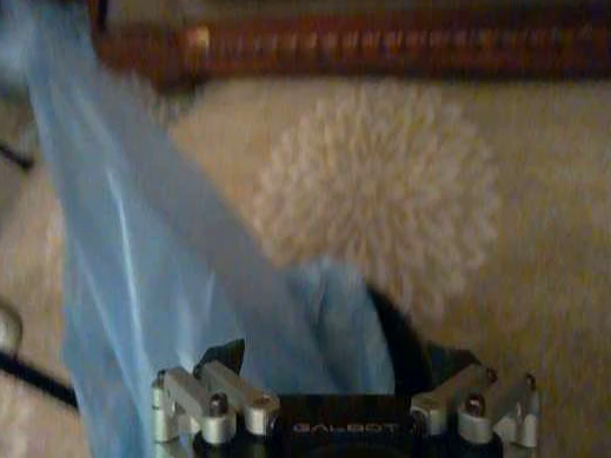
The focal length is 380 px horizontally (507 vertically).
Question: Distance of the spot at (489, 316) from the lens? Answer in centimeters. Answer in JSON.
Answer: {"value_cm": 53.7}

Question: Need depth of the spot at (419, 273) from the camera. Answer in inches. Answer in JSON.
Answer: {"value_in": 23.5}

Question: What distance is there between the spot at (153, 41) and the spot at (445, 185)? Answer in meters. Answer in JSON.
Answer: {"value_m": 0.648}

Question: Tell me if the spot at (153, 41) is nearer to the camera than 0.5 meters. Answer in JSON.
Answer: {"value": false}

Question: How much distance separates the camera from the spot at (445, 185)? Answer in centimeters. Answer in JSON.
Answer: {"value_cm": 64.9}

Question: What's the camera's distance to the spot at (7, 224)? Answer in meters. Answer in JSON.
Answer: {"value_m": 0.861}

